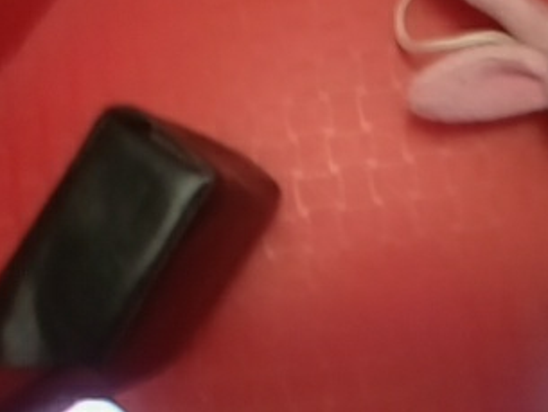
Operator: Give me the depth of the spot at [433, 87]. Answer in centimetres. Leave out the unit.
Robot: 11.5
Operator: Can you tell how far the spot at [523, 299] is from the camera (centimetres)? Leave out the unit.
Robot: 12.4
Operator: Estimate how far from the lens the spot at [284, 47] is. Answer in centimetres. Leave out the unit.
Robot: 13.2
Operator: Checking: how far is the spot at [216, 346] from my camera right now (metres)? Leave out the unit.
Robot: 0.131
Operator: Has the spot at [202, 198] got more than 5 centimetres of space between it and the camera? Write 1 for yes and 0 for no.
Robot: 1
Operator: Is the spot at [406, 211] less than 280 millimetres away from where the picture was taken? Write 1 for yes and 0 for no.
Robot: 1
